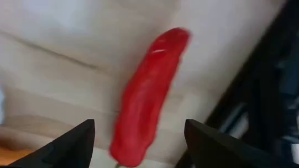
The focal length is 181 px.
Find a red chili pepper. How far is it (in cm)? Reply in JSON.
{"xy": [148, 99], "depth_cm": 14.0}
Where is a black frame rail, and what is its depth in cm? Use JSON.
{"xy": [261, 110], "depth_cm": 14.3}
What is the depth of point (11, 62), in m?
0.141
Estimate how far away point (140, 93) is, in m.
0.137
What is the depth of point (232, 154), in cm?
6.7
